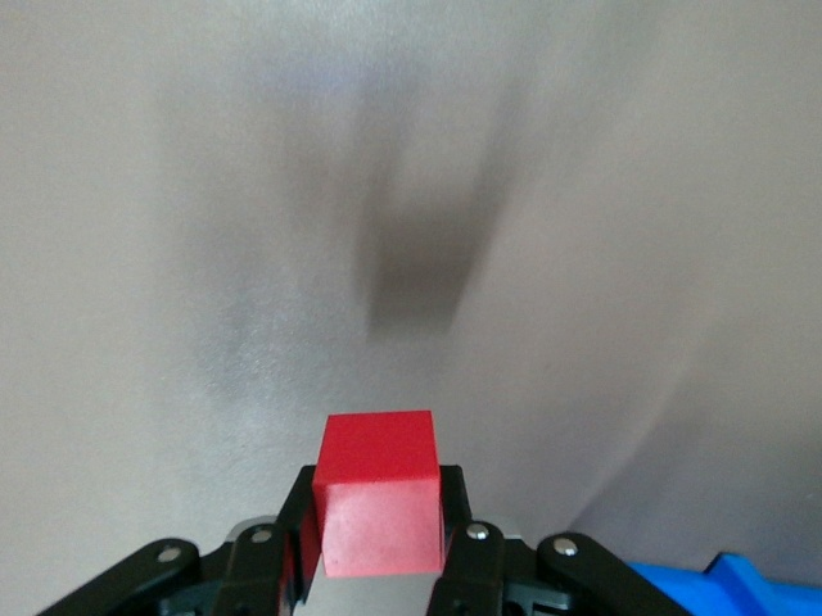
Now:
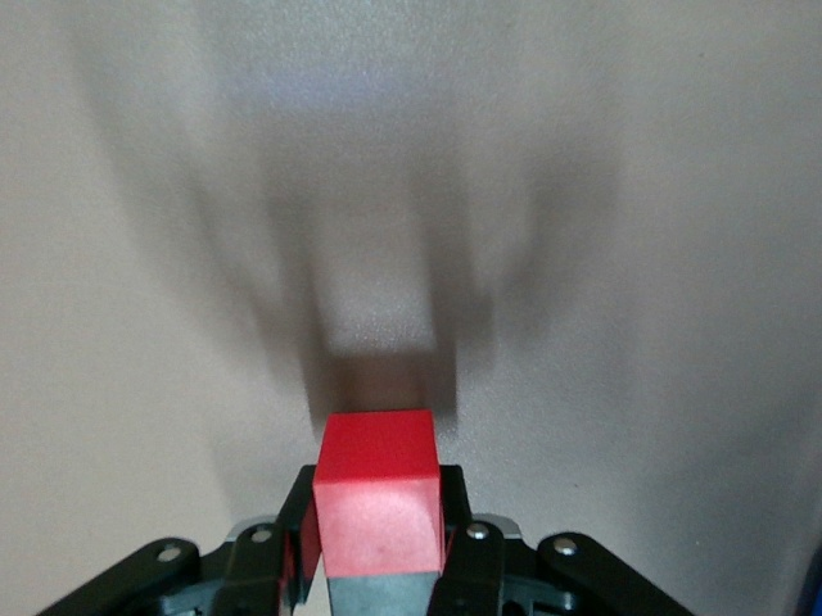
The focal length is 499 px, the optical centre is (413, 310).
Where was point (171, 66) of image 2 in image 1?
[192, 473]
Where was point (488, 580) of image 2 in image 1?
on the gripper
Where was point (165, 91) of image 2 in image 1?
[183, 481]
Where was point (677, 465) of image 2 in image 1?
out of view
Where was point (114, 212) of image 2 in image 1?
[128, 520]
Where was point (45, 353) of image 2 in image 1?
[44, 571]
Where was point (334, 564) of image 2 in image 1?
moved
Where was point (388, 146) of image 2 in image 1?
hidden
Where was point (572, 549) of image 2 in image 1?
on the gripper
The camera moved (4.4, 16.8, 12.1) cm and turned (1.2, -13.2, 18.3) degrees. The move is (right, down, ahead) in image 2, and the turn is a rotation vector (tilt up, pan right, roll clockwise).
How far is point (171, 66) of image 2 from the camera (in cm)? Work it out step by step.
Same point in image 1: (192, 473)
Lens distortion: small
With the camera's turn undone = (192, 473) rotated by (-1.2, 13.2, -18.3) degrees = (375, 515)
Shift in y = 515 - 66 = 449 px
Pixels from centre = 515 - 310 = 205 px
Depth = (focal length * move down - pixels from centre * move ahead) / shift = (499 * 16.8 - 205 * 12.1) / 449 = (8383.2 - 2480.5) / 449 = 5902.7 / 449 = 13.1 cm
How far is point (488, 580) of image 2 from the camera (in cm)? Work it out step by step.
Same point in image 1: it moves with the camera, so can't triangulate
Depth by eye ~ 9.2 cm
